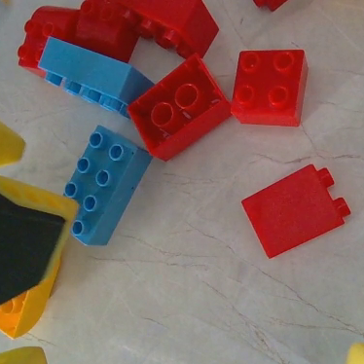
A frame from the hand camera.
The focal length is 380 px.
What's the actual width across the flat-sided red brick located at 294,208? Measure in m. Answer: I'd estimate 0.038 m.
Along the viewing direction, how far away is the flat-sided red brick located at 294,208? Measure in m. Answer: Looks like 0.178 m.
